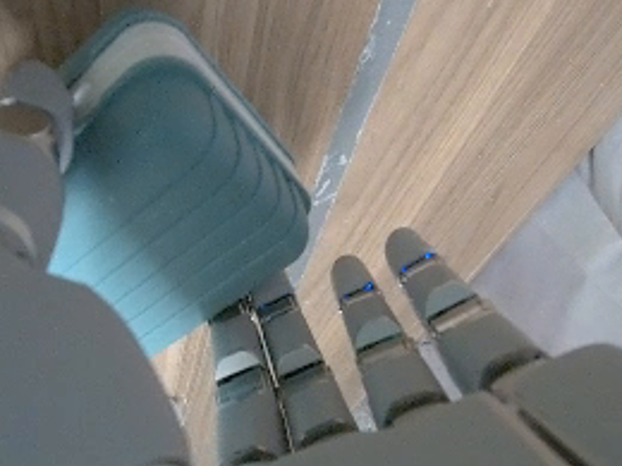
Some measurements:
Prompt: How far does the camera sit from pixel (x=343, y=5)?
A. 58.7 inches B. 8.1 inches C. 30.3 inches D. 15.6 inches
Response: B

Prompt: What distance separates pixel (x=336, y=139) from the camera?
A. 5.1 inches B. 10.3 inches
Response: B

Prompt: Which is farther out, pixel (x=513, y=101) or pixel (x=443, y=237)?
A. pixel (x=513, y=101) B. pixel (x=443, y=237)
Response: B

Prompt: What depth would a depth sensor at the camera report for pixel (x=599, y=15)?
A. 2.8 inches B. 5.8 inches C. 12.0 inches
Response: C

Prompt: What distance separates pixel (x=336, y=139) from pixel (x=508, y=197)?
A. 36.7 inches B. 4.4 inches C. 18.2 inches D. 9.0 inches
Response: D

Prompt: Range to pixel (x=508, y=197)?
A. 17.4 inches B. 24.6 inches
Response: A

